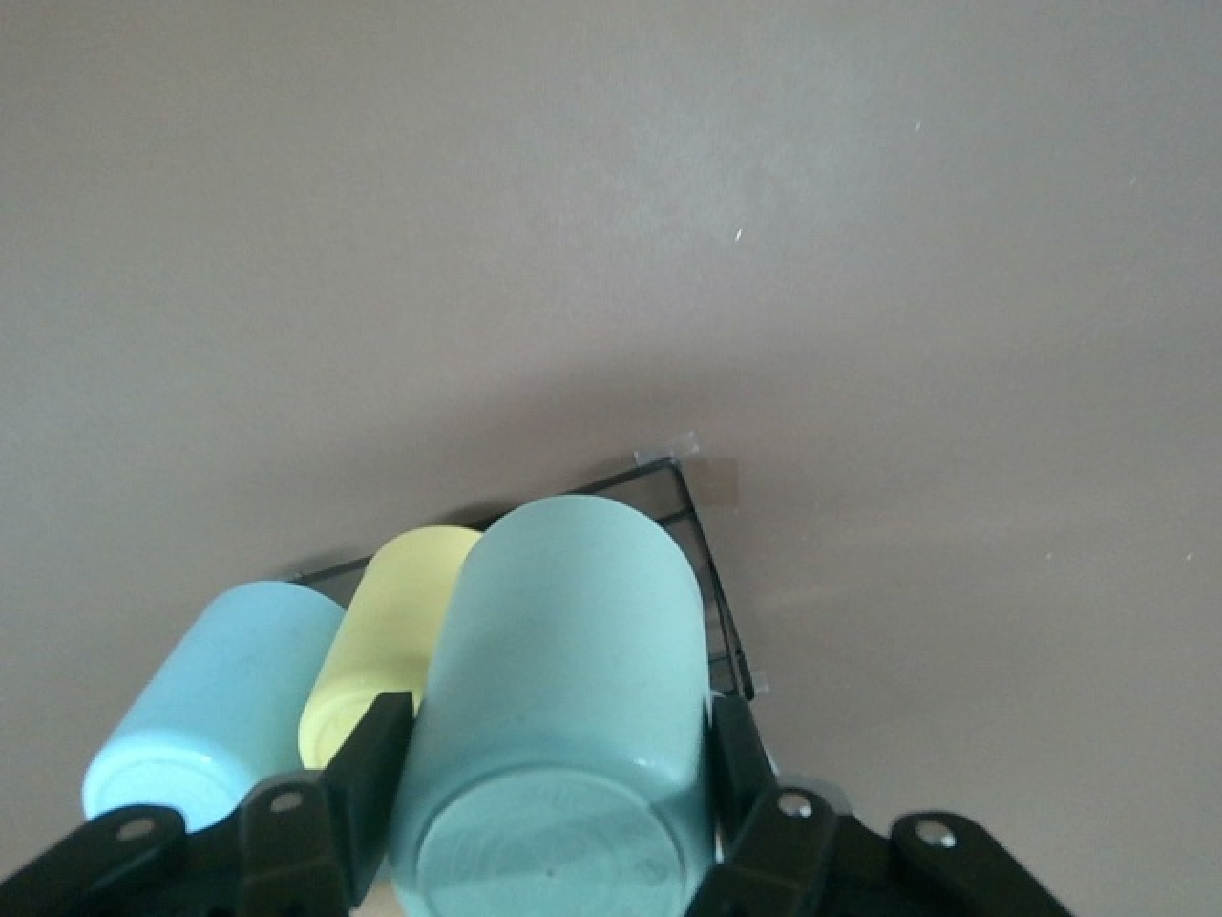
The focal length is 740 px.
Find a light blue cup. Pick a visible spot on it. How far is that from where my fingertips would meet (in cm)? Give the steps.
Where the fingertips would meet: pixel (567, 730), depth ≈ 16.4 cm
Light blue cup: pixel (554, 793), depth ≈ 11.9 cm
Forward = object depth - fingertip depth = 11.9 - 16.4 = -4.5 cm
Right of the fingertips ≈ 0.1 cm
Down from the fingertips ≈ -0.6 cm
Total distance = √(forward² + right² + down²) = √((-4.5)² + 0.1² + (-0.6)²) = 4.5 cm
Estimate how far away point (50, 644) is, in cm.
38.2
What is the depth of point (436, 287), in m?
0.34
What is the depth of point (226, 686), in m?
0.23
